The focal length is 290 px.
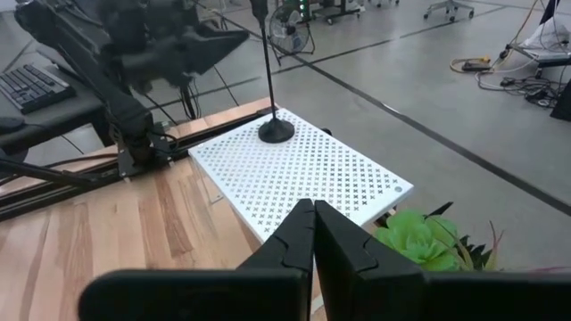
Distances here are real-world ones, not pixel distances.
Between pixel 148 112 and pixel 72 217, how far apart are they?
0.276m

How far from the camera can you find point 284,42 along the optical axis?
3.903m

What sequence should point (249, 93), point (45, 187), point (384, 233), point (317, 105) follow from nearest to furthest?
point (384, 233), point (45, 187), point (317, 105), point (249, 93)

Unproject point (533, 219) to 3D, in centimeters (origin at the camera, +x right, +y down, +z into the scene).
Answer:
(130.5, 30.4, 151.5)

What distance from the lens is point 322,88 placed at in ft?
9.678

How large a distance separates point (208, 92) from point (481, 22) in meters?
3.911

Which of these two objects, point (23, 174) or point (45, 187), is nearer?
point (23, 174)

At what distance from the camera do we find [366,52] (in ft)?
11.961

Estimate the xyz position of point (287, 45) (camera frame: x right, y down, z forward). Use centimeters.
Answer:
(2.2, -155.1, 384.5)

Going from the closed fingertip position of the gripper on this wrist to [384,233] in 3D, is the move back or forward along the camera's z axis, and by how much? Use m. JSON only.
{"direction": "forward", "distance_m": 0.221}

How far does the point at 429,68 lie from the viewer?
3124 mm

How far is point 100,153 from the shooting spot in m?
0.785

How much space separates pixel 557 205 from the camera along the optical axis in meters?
1.572

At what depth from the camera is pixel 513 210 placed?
5.160 ft

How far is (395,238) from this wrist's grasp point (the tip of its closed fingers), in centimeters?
24.9

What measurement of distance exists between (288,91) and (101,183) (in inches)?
96.35

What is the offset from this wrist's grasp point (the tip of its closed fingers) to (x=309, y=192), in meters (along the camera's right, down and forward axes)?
(0.023, 0.025, 0.311)

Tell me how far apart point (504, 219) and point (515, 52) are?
2.567 meters

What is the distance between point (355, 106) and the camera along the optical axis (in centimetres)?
261.6

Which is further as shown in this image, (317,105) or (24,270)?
(317,105)

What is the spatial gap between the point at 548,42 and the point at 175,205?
3671 millimetres

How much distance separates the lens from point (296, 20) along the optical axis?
424.6cm

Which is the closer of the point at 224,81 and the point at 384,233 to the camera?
the point at 384,233

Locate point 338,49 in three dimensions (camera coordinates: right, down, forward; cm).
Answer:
(68.9, -148.1, 378.7)

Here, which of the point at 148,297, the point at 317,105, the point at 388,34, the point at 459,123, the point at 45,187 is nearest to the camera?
the point at 148,297

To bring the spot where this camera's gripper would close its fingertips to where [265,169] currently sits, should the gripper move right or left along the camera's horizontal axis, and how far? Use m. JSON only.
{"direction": "left", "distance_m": 0.044}

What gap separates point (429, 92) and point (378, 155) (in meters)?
1.133
